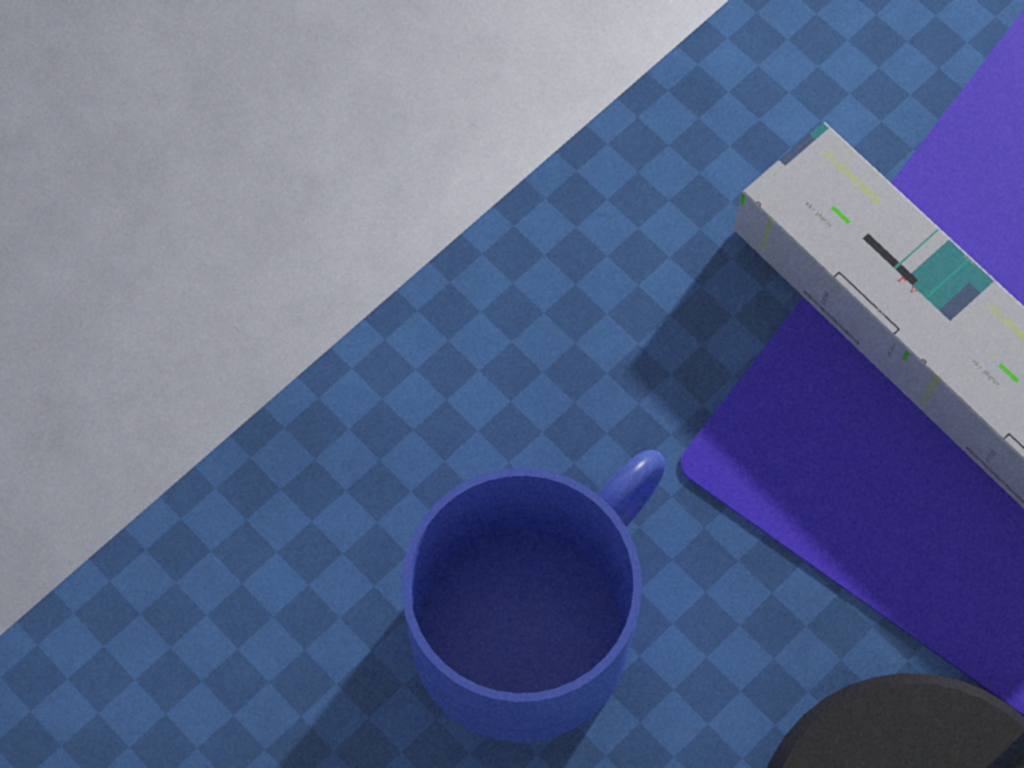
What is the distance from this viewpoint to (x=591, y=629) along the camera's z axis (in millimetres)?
817

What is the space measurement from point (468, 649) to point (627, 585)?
0.256 ft

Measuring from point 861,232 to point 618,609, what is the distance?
0.18 m

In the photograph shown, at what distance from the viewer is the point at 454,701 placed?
769 mm

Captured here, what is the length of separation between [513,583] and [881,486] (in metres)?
0.16

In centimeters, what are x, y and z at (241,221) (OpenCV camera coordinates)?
(-24.5, -14.7, 186.2)

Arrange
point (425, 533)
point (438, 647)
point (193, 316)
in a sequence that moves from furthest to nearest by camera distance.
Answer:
point (193, 316)
point (438, 647)
point (425, 533)

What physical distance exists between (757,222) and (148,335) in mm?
1060

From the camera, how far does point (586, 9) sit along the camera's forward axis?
1939 millimetres

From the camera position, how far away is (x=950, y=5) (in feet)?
3.02

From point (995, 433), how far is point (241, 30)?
49.47 inches

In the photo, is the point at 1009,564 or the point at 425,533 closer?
the point at 425,533

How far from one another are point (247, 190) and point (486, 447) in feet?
3.51

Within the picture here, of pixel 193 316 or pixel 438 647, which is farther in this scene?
pixel 193 316

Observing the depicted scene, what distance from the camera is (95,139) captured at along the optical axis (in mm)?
1890

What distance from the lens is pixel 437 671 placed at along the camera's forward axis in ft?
2.43

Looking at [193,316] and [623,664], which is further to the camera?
[193,316]

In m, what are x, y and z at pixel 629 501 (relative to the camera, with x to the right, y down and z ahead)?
(0.046, 0.046, 0.810)

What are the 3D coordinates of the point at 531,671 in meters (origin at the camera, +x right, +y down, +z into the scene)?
(0.008, 0.113, 0.811)

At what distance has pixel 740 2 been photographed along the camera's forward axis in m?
0.92

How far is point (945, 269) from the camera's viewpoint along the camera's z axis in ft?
2.73

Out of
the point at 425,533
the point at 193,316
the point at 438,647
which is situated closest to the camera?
the point at 425,533

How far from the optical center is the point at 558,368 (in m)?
0.86
